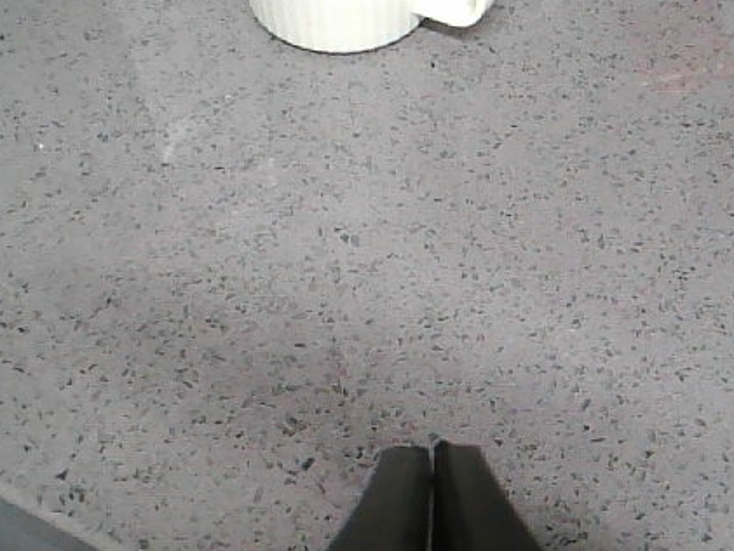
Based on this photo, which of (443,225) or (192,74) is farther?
(192,74)

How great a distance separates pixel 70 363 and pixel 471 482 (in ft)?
0.610

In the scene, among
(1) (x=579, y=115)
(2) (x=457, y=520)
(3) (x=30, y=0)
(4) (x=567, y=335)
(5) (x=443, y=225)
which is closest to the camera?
(2) (x=457, y=520)

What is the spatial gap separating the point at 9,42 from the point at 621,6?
0.245 m

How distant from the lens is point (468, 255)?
0.913 feet

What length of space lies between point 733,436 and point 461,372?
78mm

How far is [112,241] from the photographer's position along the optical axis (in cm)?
28.4

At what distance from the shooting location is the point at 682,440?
23.3cm

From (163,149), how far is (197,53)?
0.053 m

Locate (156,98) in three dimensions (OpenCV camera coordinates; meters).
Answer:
(-0.077, -0.065, 0.326)

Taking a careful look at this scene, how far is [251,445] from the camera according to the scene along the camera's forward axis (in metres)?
0.238

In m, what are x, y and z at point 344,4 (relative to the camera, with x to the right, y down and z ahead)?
(-0.008, -0.100, 0.323)

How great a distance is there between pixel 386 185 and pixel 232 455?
11.0 cm

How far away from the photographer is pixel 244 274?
0.901ft

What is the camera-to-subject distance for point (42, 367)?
25.6 centimetres

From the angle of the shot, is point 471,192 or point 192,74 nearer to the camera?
point 471,192

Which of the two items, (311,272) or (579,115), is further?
(579,115)

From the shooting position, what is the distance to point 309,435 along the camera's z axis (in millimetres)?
239

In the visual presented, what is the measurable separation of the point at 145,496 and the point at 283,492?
0.036m

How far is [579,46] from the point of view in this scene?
1.126 feet

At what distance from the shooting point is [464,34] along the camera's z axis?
0.349 meters

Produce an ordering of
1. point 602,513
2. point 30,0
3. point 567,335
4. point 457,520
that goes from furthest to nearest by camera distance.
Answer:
point 30,0 > point 567,335 > point 602,513 > point 457,520

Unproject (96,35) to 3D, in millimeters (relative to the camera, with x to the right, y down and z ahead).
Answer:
(-105, -93, 349)
